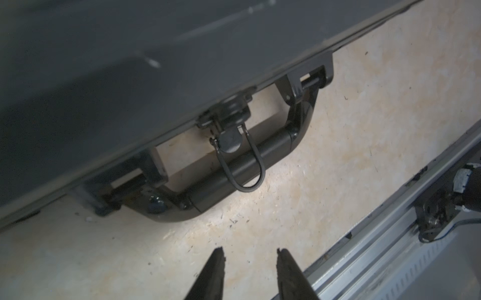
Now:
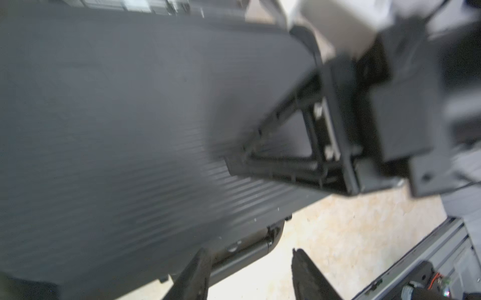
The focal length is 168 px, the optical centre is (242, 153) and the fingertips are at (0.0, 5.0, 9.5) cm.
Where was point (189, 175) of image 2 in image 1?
out of view
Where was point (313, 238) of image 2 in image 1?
[353, 124]
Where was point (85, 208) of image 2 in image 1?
out of view
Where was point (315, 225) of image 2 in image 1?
[355, 105]
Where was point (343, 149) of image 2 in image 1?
out of view
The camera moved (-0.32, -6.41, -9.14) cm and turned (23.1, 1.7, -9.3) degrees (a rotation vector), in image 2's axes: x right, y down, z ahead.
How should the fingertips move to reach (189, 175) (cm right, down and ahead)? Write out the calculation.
In image 1: out of view, so can't triangulate
Depth ≈ 12.8 cm
Right of the camera = (x - centre x) · depth / focal length = (189 - 242) · 12.8 / 168 = -4.0 cm
Down from the camera = (y - centre y) · depth / focal length = (175 - 153) · 12.8 / 168 = 1.7 cm
Offset = (right, down, depth) - fingertips = (-4.0, 1.7, 12.8) - (0.0, 5.0, 9.5) = (-4.0, -3.3, 3.3) cm
If I closed now, would that point be between the fingertips? no
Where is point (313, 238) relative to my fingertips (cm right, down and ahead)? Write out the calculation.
In image 1: (353, 124)
Lens distortion: small
Corrected for the turn = (353, 124) rotated by (-23.1, -1.7, 9.3) degrees = (347, 211)
Disparity in x = 347 - 313 = 34 px
Pixels from centre = 347 - 242 = 105 px
Depth = (focal length · move right - pixels from centre · move ahead) / disparity = (168 · (-0.32) - 105 · (-9.14)) / 34 = (-53.76 - (-959.7)) / 34 = 905.94 / 34 = 26.6 cm
Right of the camera ≈ 11.2 cm
Down from the camera ≈ 12.6 cm
Offset = (right, down, depth) - fingertips = (11.2, 12.6, 26.6) - (0.0, 5.0, 9.5) = (11.2, 7.6, 17.1) cm
If I closed now, would that point be between the fingertips? no
